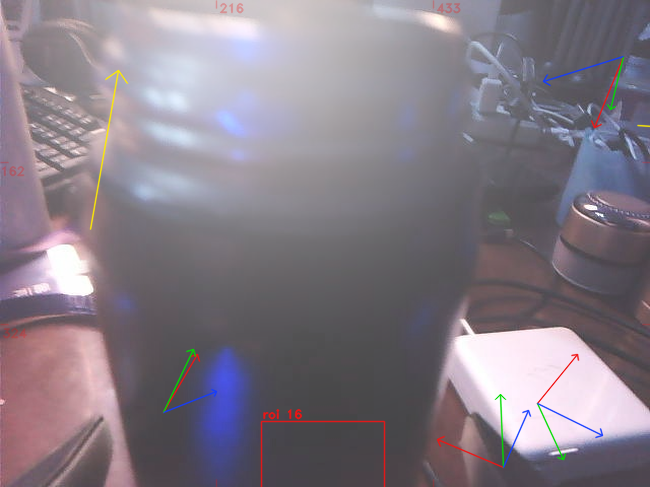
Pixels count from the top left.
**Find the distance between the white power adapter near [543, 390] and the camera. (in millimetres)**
231 mm

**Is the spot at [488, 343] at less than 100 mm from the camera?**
No

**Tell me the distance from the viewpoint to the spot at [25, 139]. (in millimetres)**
318 mm

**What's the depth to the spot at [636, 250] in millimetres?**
334 mm

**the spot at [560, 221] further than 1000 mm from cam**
No

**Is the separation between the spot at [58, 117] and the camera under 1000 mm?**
Yes

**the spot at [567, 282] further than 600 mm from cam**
No

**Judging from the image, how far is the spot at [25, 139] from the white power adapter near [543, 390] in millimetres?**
357 mm

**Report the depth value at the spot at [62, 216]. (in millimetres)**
391 mm

